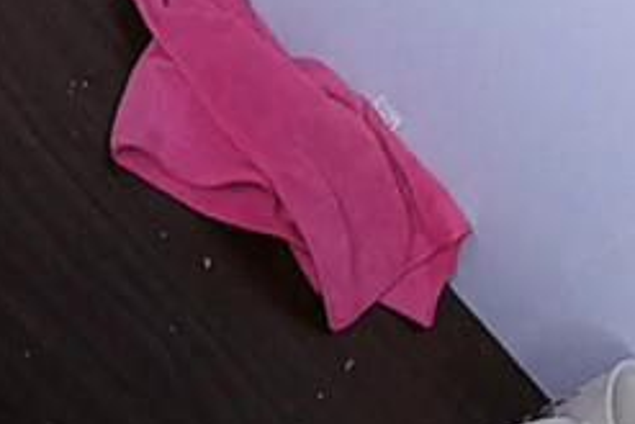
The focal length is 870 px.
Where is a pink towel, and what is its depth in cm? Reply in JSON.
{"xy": [242, 129], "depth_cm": 54.7}
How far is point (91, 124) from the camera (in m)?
0.516
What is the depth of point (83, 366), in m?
0.433
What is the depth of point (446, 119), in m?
0.596
